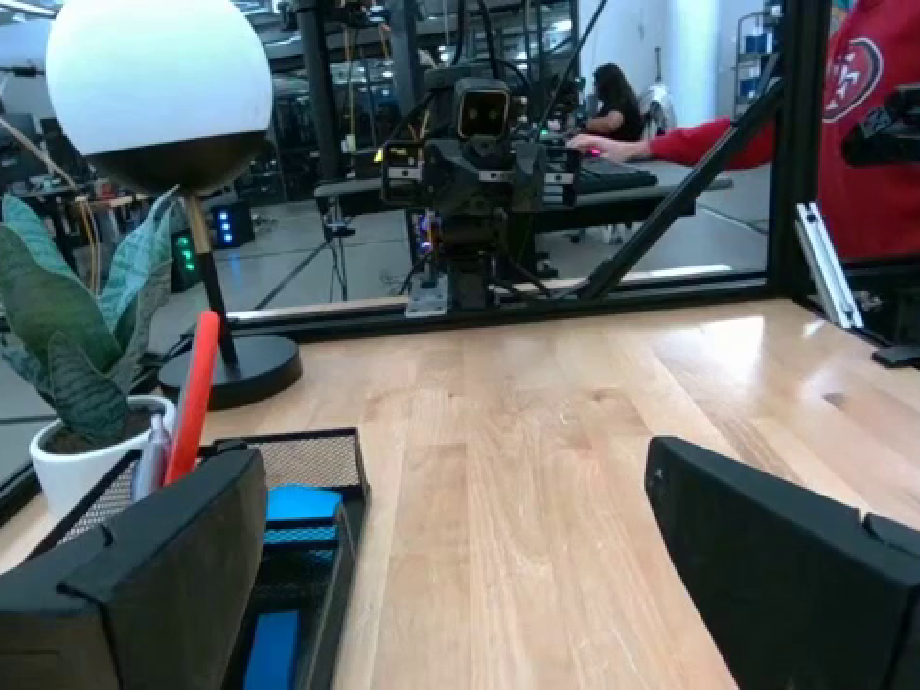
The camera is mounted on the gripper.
1. What up/down adjustment of the end effector, in its own frame, centers it on the small blue eraser @ (275, 639) (centimetres)?
down: 19 centimetres
2. Along the gripper's pointing direction, would the small blue eraser @ (275, 639) lie beyond a 30 centimetres advance?
no
3. State the lateral offset of the small blue eraser @ (275, 639) with respect to the gripper tips. Use centimetres.
left: 7 centimetres
